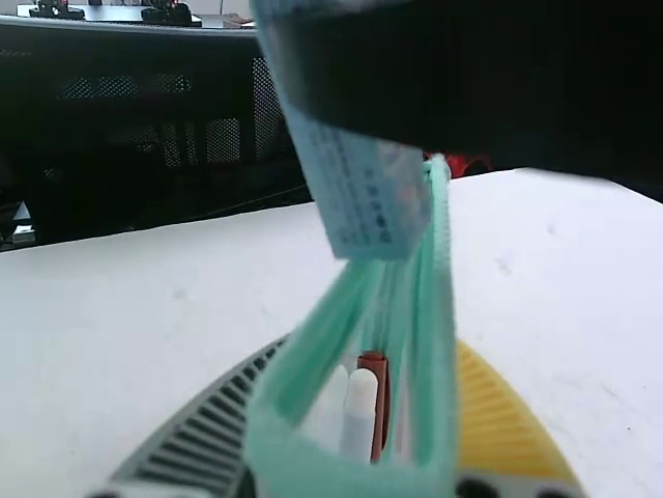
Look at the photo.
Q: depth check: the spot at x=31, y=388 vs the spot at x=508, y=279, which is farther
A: spot at x=508, y=279
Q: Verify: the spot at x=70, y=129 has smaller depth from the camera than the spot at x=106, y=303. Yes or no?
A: No.
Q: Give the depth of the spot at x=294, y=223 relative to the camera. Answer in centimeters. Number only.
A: 51.9
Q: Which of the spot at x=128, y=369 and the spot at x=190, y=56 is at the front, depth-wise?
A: spot at x=128, y=369
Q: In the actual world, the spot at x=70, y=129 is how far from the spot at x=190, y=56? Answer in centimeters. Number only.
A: 15.8
